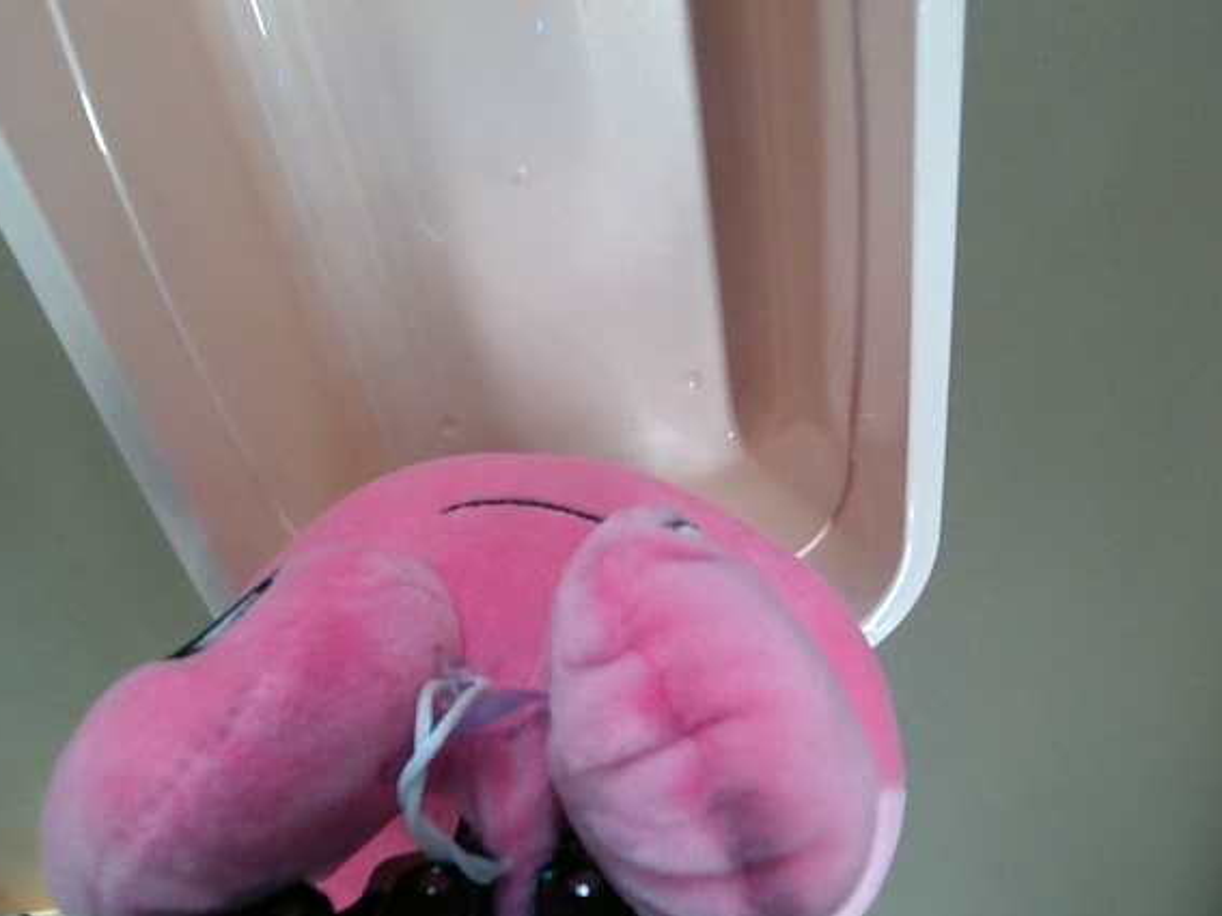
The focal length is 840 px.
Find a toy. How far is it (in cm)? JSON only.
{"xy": [516, 647], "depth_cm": 12.3}
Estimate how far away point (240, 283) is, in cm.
31.9
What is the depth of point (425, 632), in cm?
11.3
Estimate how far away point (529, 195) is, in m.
0.338
